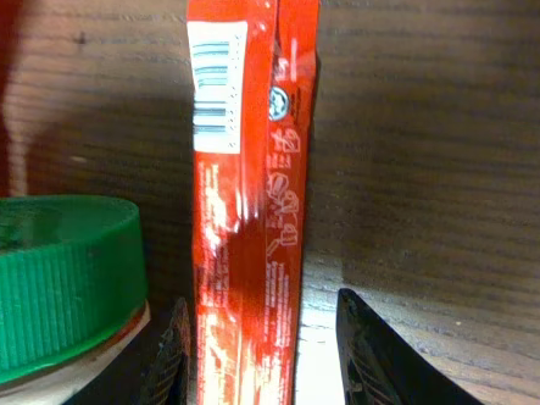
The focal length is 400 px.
(1) Tell me how far into the scene the barcode at [217, 38] sits, measured from the camera.
Solution: 0.099 metres
(2) Estimate the real-world distance between the barcode at [217, 38] and the long red packet at [250, 27].
Solution: 0.009 metres
(3) Check the length of the barcode at [217, 38].
Solution: 0.033 metres
